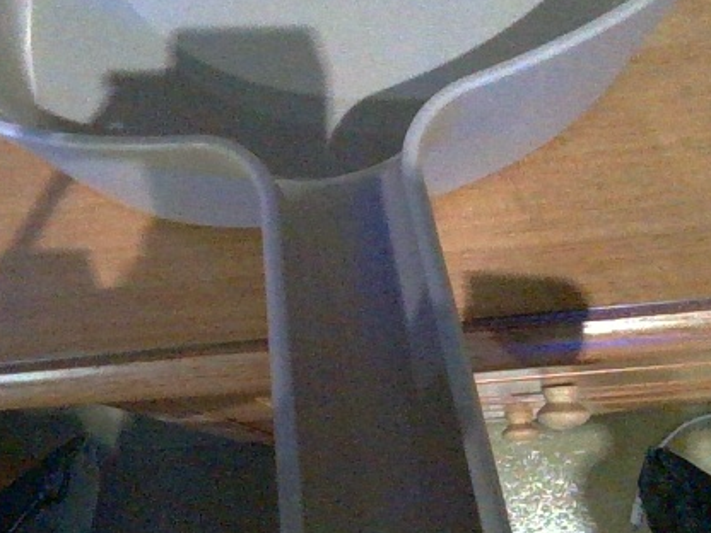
Input: distance from camera to the pale dustpan at (272, 58)? (Unit: cm) Leave out the unit.
Output: 21.7
Input: How much distance separates the camera from pixel (525, 272)? (Unit: cm) Leave out the unit.
Output: 18.8
Input: Given pixel (628, 123) and pixel (187, 523), return the one farther from the camera.
Output: pixel (187, 523)
Input: What's the depth of pixel (487, 496) in this frame? (Unit: cm) Leave out the unit.
Output: 8.9
Input: is pixel (667, 436) nearer to camera compared to pixel (317, 77)
Output: no
